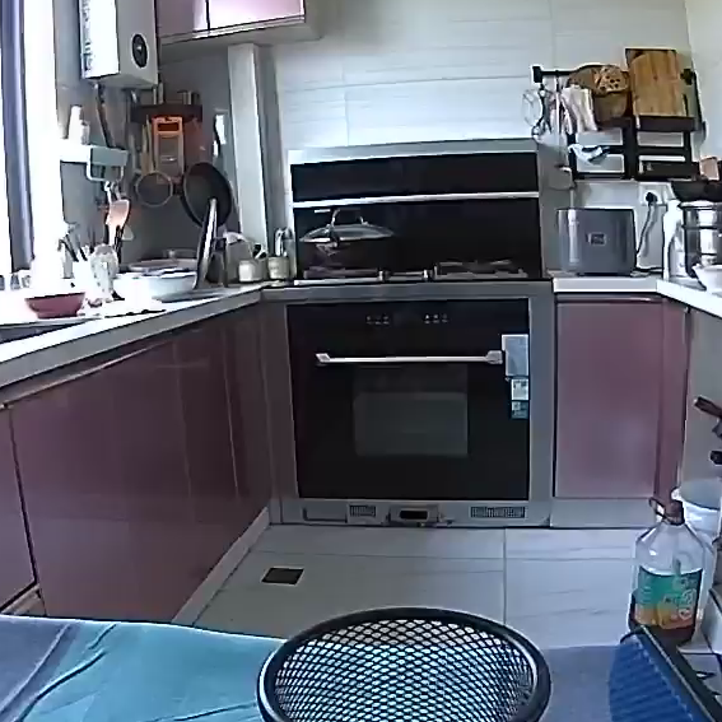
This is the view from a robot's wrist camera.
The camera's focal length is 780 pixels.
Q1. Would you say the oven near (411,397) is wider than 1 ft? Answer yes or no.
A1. yes

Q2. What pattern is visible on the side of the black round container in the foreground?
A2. It has an open mesh pattern of small diamond-shaped holes.

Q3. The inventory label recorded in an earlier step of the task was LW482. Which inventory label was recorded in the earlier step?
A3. The label was LW482.

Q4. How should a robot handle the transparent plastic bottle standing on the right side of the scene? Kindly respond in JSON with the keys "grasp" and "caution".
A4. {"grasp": "Hold the bottle firmly around its body and keep it upright while lifting.", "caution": "Avoid squeezing too hard, as the plastic may deform and the liquid inside may shift."}

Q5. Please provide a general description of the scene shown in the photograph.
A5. The photograph shows a kitchen with glossy, dark pinkish cabinets arranged around a central cooking unit. Utensils, bowls and pans are gathered on and above the counters, and cutting boards are stored on a wall rack at the right. A black mesh container and a blue-green cloth appear in the foreground.

